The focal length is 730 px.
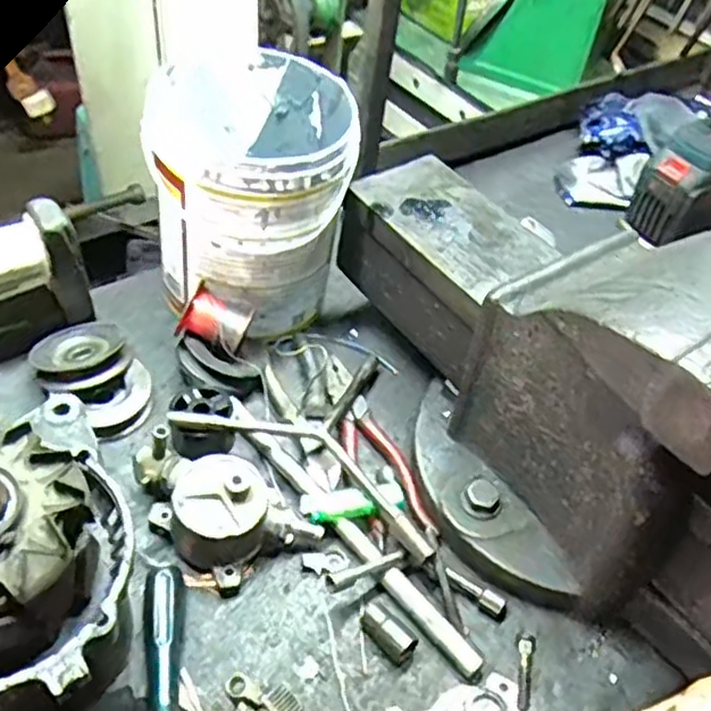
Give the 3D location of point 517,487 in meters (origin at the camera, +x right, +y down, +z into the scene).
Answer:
(0.124, 0.101, 0.561)

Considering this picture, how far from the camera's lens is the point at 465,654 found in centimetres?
50.0

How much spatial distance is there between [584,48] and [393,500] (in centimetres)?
86.0

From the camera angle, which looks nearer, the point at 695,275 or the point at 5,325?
the point at 695,275

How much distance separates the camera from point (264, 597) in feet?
1.764

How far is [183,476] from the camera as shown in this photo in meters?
0.537

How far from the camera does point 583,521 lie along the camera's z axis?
50.4cm

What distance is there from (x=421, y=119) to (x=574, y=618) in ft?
3.313

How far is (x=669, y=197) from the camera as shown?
31.65 inches

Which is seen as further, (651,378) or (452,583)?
(452,583)

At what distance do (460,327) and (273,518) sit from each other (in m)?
0.208

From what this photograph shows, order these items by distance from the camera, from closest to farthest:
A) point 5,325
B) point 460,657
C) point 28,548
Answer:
point 28,548 < point 460,657 < point 5,325

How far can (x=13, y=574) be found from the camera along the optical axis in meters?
0.333

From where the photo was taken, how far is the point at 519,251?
1.922 ft

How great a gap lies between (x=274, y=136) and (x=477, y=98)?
609mm

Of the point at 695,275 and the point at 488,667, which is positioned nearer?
the point at 695,275

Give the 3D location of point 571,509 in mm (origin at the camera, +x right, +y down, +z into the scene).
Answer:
(151, 107, 510)

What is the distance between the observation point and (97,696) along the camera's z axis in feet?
1.554

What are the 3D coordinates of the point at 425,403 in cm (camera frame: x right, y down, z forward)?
(6.0, 4.2, 63.4)

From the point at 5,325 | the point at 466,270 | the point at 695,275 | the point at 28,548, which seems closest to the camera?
the point at 28,548

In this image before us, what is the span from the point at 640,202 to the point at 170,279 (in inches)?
21.70

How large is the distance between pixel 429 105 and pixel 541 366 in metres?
0.923

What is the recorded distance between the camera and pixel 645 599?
516 mm
